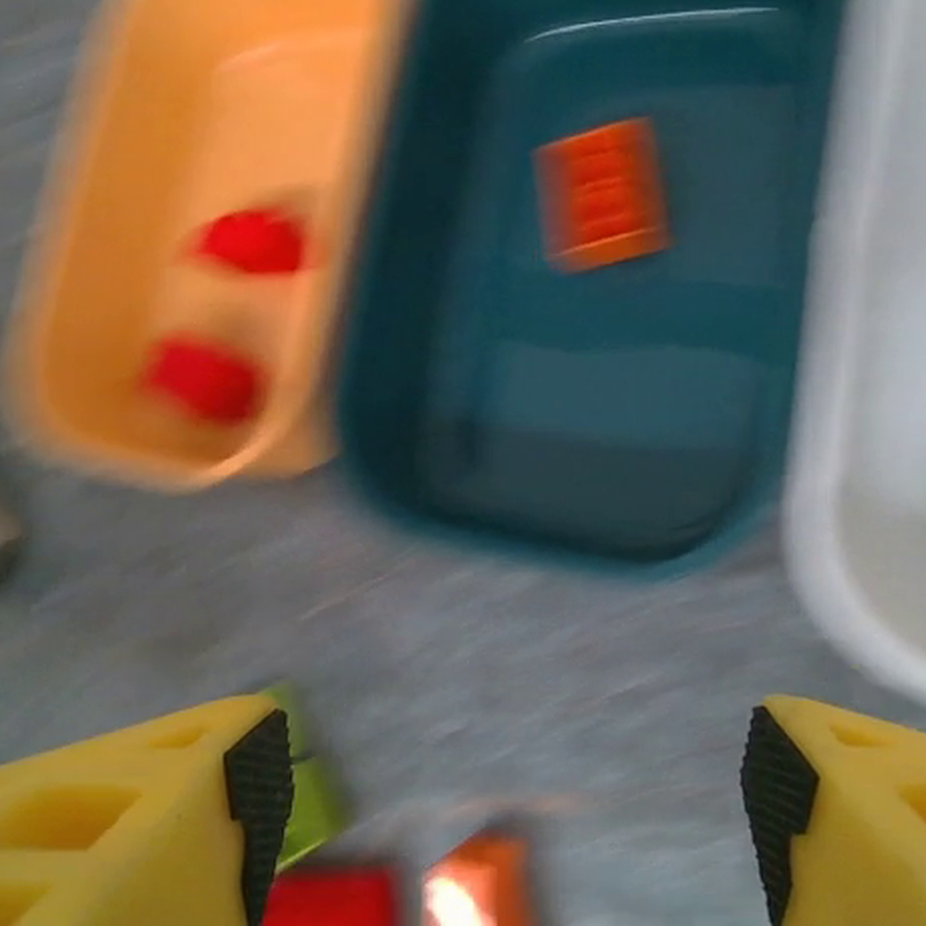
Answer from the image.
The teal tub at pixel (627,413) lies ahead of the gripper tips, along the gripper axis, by 21.1cm.
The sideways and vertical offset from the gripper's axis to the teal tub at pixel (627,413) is 4.4cm right and 5.4cm down.
